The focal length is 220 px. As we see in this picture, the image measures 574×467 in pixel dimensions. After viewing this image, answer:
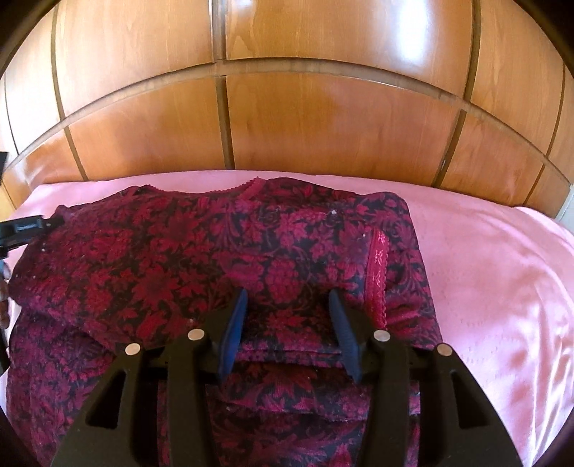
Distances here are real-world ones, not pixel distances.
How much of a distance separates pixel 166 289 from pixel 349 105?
0.963 ft

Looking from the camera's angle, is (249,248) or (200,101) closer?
(249,248)

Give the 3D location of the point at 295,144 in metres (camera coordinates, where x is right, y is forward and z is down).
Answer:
(0.014, 0.299, -0.140)

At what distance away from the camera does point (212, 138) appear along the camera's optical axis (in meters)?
0.289

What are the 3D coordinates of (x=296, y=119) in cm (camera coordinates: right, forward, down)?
(1.4, 26.8, -16.5)

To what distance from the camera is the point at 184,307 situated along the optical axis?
0.116 meters

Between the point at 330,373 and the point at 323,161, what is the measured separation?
0.294 metres

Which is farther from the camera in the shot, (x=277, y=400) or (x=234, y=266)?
(x=234, y=266)

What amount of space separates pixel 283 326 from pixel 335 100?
274mm

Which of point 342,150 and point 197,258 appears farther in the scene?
point 342,150

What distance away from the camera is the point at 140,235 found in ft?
0.491

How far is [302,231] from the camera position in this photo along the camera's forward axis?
13.3 centimetres

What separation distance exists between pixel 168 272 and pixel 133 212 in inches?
3.15

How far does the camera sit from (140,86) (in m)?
0.204

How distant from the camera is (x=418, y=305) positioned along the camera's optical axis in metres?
0.112

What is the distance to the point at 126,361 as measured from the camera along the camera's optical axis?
0.054 m

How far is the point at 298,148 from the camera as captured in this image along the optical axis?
0.305 meters

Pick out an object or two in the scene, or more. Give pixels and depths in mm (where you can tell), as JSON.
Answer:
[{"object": "wooden headboard", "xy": [323, 121], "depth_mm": 270}, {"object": "red-and-black floral garment", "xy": [222, 258], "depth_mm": 134}, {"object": "pink bedspread", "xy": [494, 287]}]
